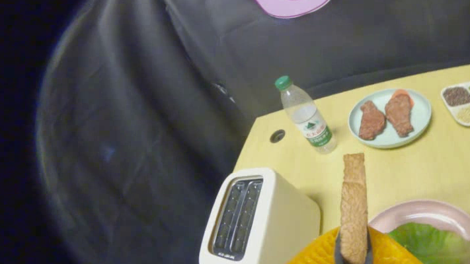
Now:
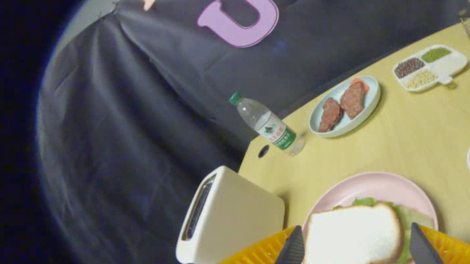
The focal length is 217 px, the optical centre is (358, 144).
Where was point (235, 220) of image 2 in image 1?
[287, 235]
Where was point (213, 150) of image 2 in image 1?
[214, 122]
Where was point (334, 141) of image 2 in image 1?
[376, 152]
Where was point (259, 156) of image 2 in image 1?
[271, 140]
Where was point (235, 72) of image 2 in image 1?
[262, 43]
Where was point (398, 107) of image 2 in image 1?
[445, 136]
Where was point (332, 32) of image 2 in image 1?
[382, 31]
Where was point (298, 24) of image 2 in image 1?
[348, 10]
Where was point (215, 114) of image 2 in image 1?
[223, 82]
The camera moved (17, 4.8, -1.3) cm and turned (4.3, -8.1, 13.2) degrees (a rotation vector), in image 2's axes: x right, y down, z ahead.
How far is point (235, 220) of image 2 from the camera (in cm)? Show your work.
Same point in image 1: (287, 235)
Lens distortion: too large to triangulate
Depth by eye ≈ 28.5 cm
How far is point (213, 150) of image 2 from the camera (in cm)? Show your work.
Same point in image 1: (214, 122)
Lens distortion: too large to triangulate
Depth by eye ≈ 83.2 cm
